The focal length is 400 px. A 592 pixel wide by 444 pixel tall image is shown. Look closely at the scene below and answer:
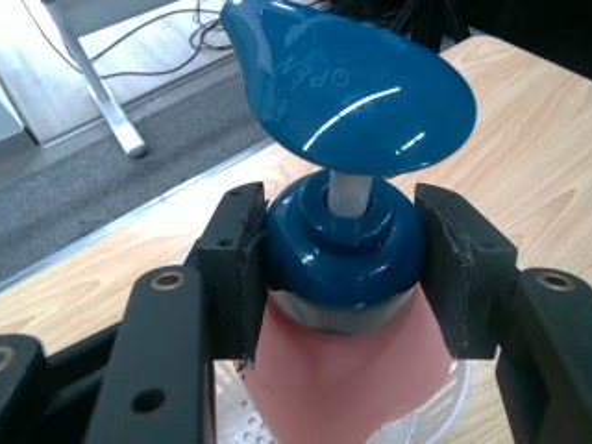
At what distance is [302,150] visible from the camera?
0.065m

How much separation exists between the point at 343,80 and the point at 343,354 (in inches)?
2.48

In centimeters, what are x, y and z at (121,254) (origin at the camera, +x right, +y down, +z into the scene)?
(-14.4, 2.7, 33.7)

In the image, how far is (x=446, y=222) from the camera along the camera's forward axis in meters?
0.089

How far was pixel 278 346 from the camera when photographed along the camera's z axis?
99 millimetres

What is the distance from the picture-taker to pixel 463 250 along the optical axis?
0.265 ft

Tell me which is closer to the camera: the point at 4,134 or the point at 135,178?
the point at 135,178

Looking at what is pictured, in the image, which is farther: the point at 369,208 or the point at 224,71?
the point at 224,71

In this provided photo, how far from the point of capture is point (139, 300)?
6.9cm

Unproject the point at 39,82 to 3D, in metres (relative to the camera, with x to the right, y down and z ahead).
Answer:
(-1.073, -0.587, 1.726)

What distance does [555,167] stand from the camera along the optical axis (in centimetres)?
33.9

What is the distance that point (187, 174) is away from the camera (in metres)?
1.309

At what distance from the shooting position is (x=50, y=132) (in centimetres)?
151.2

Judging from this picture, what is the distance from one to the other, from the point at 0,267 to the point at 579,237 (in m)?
1.378

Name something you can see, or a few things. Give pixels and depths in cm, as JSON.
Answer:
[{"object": "pink pump bottle", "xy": [343, 370], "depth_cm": 9.5}]

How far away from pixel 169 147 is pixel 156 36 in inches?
31.08

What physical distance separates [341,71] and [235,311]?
0.163 feet

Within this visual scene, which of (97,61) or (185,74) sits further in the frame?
(97,61)
